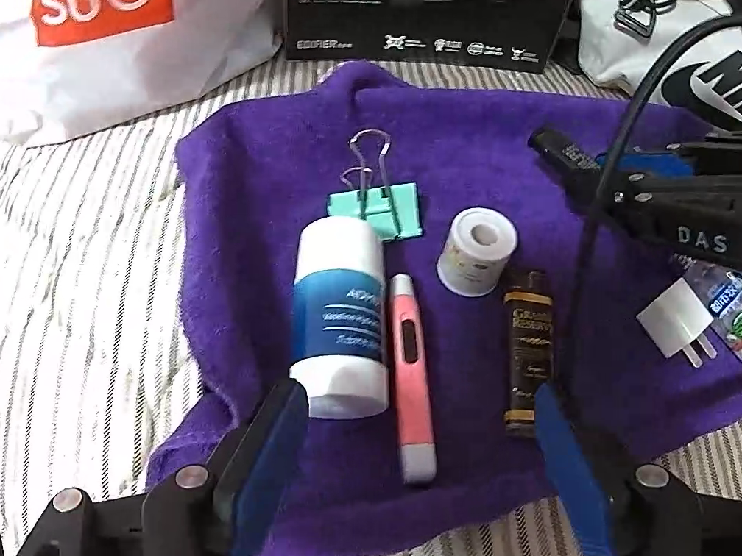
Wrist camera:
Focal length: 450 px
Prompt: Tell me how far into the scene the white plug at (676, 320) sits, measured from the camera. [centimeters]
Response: roughly 19.2 centimeters

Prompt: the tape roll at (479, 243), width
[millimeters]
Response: roughly 27 millimeters

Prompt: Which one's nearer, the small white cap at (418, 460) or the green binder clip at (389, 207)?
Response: the small white cap

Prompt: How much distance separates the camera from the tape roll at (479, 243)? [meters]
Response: roughly 0.202 meters

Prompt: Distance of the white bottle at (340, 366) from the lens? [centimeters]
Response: roughly 14.8 centimeters

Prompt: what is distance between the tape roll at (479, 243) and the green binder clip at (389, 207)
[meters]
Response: roughly 0.046 meters

